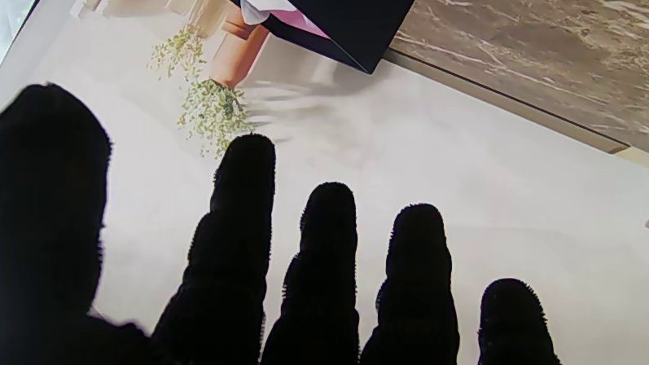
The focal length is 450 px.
So which is further, pixel (602,287) or pixel (256,41)?

pixel (256,41)

distance camera pixel (177,88)
In cm, please.

80.6 cm

If I'm looking through this camera, how far away is pixel (313,148) in cm?

69.1 cm

